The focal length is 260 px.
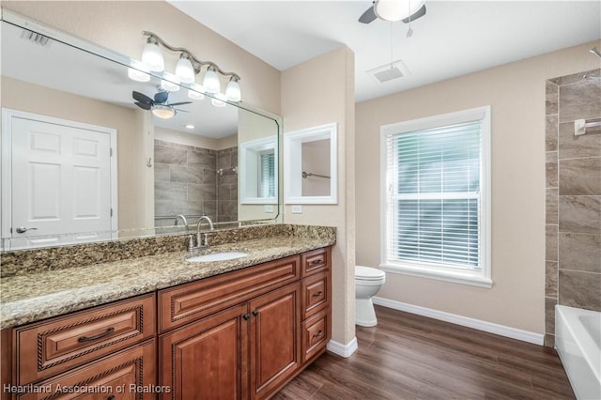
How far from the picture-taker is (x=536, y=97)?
2.20 meters

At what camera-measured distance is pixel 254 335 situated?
4.71ft

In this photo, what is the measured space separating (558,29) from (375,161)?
1.76 meters

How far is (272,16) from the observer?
5.78 ft

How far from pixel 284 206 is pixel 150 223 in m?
1.15

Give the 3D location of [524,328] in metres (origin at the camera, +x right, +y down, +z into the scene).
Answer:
(1.97, 1.13, 2.25)

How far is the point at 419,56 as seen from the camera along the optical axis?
2.24 metres

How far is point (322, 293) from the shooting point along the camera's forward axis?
201 centimetres

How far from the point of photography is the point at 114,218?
1428 mm

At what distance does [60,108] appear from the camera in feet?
4.15

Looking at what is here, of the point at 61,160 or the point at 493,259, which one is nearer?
the point at 61,160

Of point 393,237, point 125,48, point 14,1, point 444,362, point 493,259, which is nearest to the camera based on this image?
point 14,1

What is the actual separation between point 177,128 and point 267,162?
2.75 feet

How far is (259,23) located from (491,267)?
2.88 m

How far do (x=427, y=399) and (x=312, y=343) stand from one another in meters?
0.79

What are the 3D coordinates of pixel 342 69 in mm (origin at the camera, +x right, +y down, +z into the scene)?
(337, -1056, 2061)

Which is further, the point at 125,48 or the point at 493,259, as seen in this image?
the point at 493,259

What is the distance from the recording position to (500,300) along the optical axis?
2.36 m

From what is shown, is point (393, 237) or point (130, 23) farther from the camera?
point (393, 237)

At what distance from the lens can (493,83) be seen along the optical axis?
2.39 m

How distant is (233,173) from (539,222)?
264 cm

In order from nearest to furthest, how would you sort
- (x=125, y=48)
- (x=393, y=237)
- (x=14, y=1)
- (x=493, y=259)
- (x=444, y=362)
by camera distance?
(x=14, y=1)
(x=125, y=48)
(x=444, y=362)
(x=493, y=259)
(x=393, y=237)

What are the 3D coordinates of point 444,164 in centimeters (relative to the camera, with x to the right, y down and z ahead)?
(152, -37, 270)
